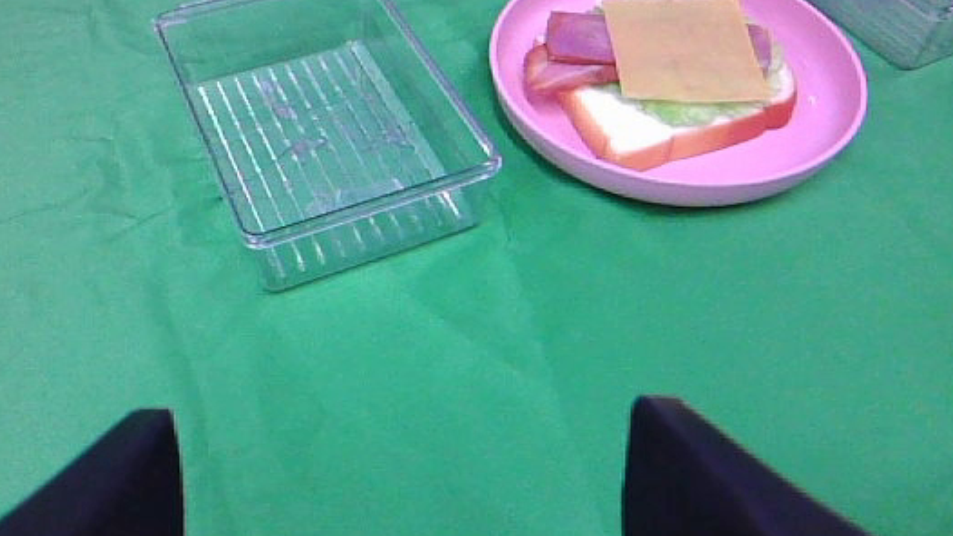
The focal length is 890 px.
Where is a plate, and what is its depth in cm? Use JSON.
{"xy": [756, 169], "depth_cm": 49.6}
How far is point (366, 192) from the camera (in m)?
0.489
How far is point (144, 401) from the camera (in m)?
0.407
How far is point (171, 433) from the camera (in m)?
0.115
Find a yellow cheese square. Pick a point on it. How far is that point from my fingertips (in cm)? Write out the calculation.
Where the fingertips would meet: pixel (395, 464), depth ≈ 12.1 cm
Yellow cheese square: pixel (683, 47), depth ≈ 52.0 cm
Forward = object depth - fingertip depth = 52.0 - 12.1 = 39.9 cm
Right of the fingertips ≈ 16.7 cm
Down from the fingertips ≈ -13.7 cm
Straight-line distance = sqrt(forward^2 + right^2 + down^2) = sqrt(39.9^2 + 16.7^2 + (-13.7)^2) = 45.4 cm
